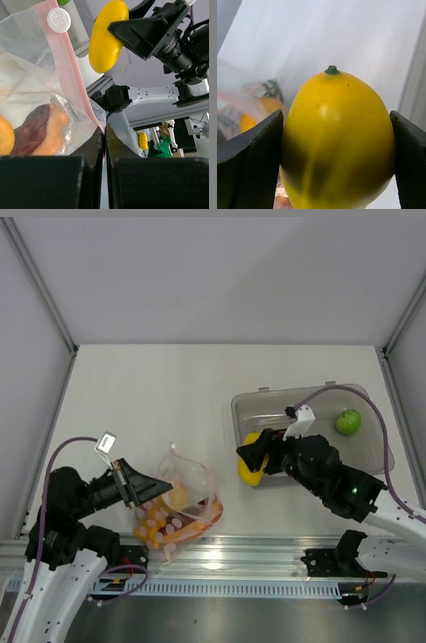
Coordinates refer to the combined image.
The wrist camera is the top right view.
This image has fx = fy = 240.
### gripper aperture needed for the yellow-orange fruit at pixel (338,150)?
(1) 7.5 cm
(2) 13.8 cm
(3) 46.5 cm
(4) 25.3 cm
1

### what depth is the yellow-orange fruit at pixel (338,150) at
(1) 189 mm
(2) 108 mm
2

